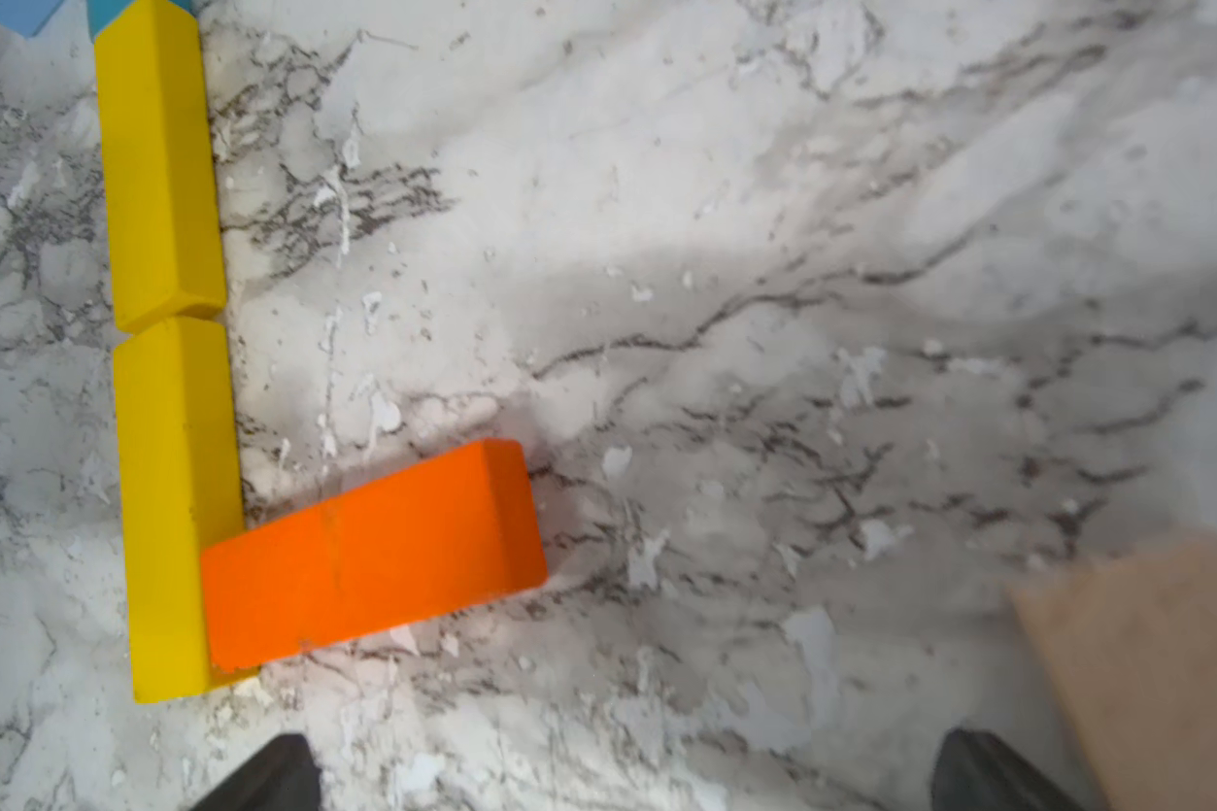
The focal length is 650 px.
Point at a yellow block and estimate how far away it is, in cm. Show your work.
Pixel: (152, 91)
Edge pixels: (104, 165), (210, 156)
Apparent size = √((210 - 104)² + (165 - 156)²) = 106 px
Physical size ≈ 3.1 cm
Distance = focal length · physical size / apparent size = 650 · 3.1 / 106 = 19.0 cm
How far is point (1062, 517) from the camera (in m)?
0.10
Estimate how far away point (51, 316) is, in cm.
22.5
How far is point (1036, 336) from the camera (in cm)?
10.2
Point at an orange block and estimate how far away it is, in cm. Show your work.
Pixel: (411, 549)
Edge pixels: (349, 492), (388, 627)
Apparent size = √((388 - 349)² + (627 - 492)²) = 141 px
Physical size ≈ 2.8 cm
Distance = focal length · physical size / apparent size = 650 · 2.8 / 141 = 12.9 cm
